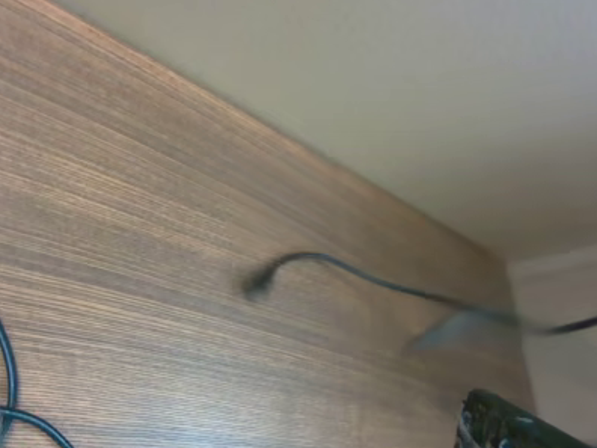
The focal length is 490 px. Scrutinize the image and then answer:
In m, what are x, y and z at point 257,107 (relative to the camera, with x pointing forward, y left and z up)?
(0.533, 0.046, 0.126)

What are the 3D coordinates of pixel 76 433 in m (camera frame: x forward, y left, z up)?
(0.297, 0.144, -0.136)

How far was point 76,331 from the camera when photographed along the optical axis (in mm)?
318

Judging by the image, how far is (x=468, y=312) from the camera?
0.77 meters

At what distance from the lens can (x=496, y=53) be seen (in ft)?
1.58

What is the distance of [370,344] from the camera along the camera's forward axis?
564 mm

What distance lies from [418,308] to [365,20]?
38.3cm

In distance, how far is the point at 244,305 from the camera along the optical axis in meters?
0.44

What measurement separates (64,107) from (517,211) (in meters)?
0.65

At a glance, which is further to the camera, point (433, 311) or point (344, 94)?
point (433, 311)

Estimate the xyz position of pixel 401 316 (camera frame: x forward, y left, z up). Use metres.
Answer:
(0.631, -0.127, -0.116)

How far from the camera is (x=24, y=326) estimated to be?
29.4 centimetres

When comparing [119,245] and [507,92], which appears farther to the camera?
[507,92]

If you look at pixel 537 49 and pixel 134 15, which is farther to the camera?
pixel 537 49

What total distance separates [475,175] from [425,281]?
15.6 centimetres

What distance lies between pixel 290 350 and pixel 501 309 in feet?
1.74

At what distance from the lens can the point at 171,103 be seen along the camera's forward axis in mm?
454

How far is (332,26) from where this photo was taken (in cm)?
43.7

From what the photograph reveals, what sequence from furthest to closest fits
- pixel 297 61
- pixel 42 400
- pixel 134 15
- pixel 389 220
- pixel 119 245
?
1. pixel 389 220
2. pixel 297 61
3. pixel 134 15
4. pixel 119 245
5. pixel 42 400

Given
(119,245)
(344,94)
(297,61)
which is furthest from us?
(344,94)

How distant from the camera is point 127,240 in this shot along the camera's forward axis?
37.2cm

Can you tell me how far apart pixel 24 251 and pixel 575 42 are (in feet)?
1.62

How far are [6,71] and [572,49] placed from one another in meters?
0.49
